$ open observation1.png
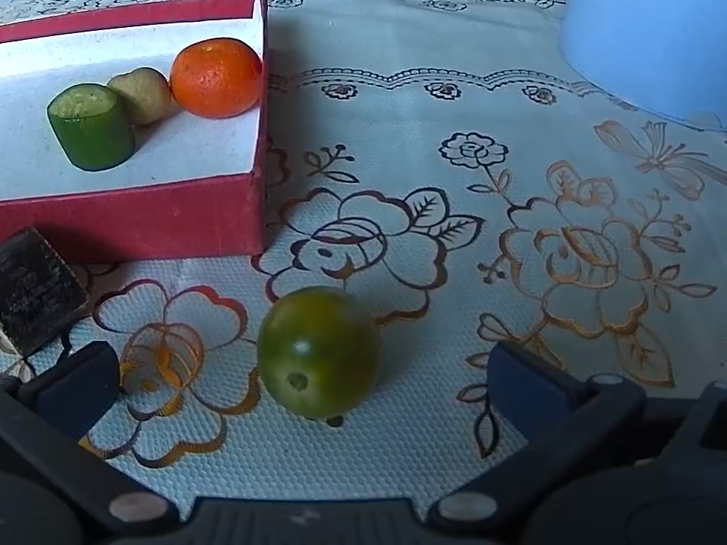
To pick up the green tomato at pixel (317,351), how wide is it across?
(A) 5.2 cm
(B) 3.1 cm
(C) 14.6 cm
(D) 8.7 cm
(B)
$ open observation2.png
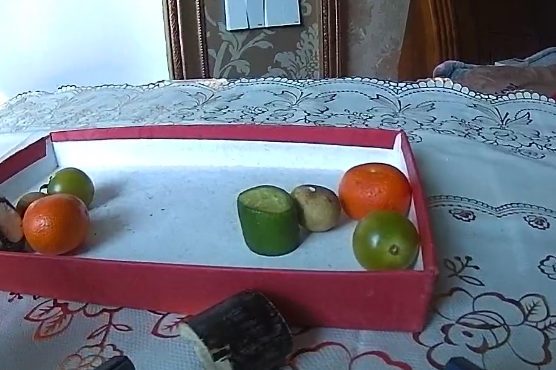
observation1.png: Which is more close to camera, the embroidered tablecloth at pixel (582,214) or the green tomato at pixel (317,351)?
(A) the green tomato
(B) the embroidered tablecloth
(A)
